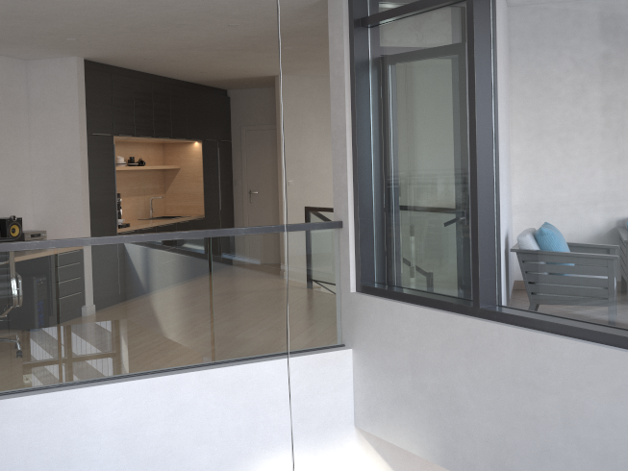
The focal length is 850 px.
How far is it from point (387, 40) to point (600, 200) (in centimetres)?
205

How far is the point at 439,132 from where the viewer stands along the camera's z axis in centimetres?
535

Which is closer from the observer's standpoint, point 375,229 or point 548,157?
point 548,157

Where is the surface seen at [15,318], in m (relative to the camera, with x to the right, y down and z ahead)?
(-1.77, 0.50, 4.99)

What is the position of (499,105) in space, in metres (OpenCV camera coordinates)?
(1.05, -0.74, 4.87)

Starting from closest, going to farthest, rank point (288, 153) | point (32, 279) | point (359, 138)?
point (32, 279) < point (359, 138) < point (288, 153)

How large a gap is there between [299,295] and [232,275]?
0.54 meters

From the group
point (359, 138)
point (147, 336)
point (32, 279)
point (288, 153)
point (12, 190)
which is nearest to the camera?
point (32, 279)

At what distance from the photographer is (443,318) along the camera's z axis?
517cm

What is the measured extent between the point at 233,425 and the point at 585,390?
92.7 inches

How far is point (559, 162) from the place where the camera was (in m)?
4.53

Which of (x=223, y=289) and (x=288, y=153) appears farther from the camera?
(x=288, y=153)

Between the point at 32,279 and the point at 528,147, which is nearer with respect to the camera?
the point at 528,147

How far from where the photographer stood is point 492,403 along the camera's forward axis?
15.9 ft

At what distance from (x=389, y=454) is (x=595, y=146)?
9.70 ft

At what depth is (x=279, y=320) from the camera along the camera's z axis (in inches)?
232

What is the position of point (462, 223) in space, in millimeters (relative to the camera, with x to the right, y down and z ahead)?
(893, -75, 5229)

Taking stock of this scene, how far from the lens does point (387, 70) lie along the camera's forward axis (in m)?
5.78

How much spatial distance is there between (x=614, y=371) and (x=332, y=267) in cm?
238

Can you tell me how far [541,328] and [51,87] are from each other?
606 cm

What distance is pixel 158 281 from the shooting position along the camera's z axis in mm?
5424

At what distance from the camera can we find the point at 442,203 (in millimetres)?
5371

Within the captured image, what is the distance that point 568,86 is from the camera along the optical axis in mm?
4433
